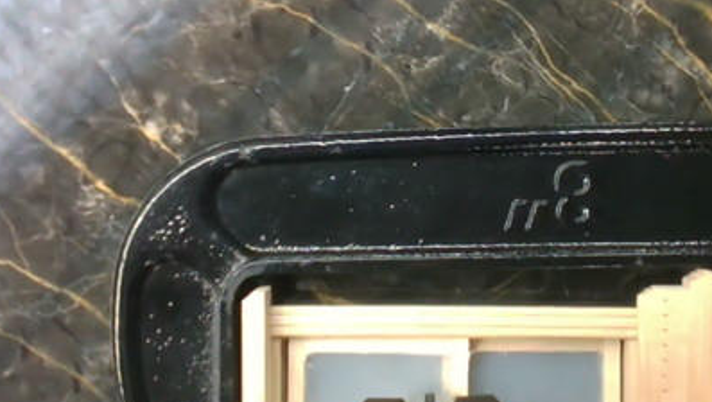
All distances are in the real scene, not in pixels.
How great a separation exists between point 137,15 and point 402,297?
0.13 m

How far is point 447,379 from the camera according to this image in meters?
0.26

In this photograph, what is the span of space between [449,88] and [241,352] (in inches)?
4.25

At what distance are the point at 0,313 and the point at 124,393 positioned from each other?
0.183 feet

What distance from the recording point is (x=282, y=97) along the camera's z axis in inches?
10.81

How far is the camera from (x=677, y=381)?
24.2 centimetres

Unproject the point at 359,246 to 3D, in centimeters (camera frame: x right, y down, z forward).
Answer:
(0.1, 1.5, 26.0)

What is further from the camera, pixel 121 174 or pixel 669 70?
pixel 121 174

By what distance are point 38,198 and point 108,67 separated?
0.165 feet

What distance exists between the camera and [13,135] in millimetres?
288

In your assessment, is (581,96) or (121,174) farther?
(121,174)

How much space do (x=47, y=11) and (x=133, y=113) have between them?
4.4cm

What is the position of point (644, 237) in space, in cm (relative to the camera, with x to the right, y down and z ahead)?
(9.1, 1.2, 24.8)

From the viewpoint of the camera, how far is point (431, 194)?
0.26 m

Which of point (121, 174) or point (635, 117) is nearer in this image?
point (635, 117)

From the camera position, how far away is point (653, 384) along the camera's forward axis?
247 mm

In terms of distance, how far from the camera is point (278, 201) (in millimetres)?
263

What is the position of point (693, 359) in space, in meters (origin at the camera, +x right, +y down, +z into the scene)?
(0.103, 0.048, 0.239)

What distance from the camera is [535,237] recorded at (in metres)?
0.25

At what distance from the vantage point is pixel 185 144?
280 mm

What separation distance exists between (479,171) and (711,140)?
0.07 metres
